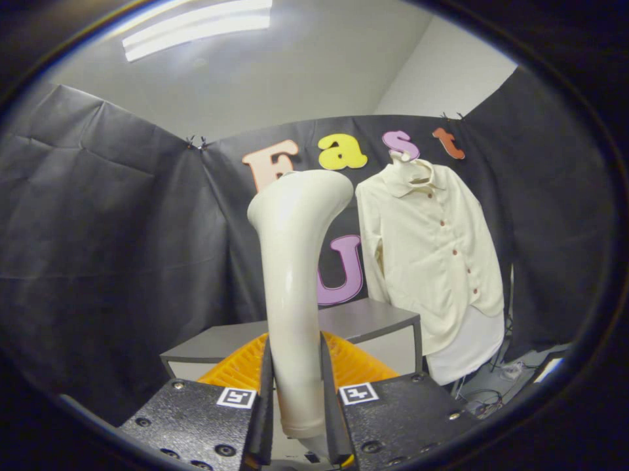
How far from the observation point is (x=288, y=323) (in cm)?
11.6

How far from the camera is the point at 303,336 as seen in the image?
0.372ft

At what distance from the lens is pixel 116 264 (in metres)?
0.36

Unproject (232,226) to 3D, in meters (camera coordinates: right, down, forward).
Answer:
(-0.338, -0.048, 0.847)

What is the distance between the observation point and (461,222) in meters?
0.55

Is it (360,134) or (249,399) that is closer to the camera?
(249,399)

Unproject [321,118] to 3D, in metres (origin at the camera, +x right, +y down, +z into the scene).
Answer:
(0.052, -0.755, 1.042)

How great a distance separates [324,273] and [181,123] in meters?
2.11

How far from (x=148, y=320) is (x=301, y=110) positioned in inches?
102.21

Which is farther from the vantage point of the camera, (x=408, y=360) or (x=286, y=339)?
(x=408, y=360)

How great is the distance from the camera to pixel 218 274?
68.6cm

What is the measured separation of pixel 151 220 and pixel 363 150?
980 mm

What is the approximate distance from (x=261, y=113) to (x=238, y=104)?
303 millimetres

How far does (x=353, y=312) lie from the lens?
47.2 centimetres

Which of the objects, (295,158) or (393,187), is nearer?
(393,187)

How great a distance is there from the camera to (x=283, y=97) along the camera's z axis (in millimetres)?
1813

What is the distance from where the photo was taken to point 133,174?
463 mm
